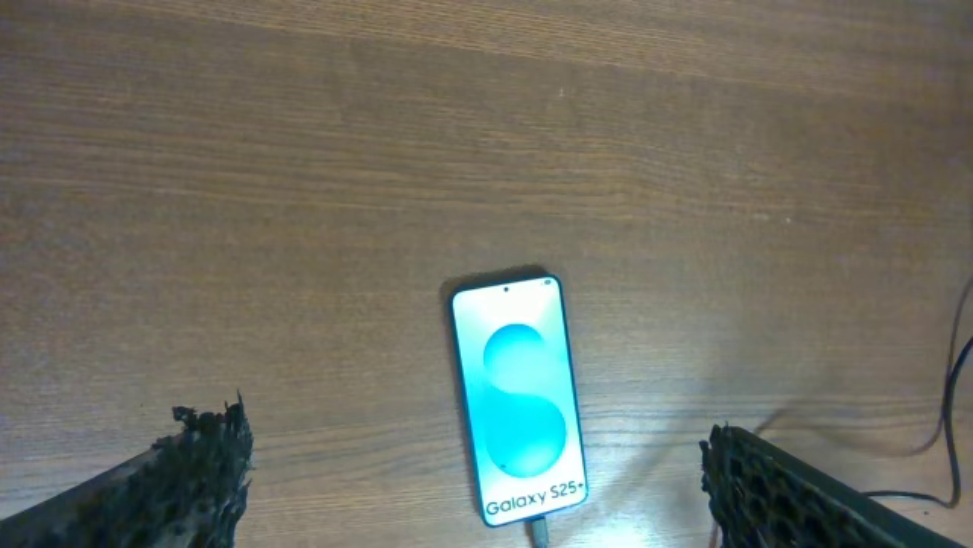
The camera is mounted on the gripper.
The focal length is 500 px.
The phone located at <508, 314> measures 74 mm across.
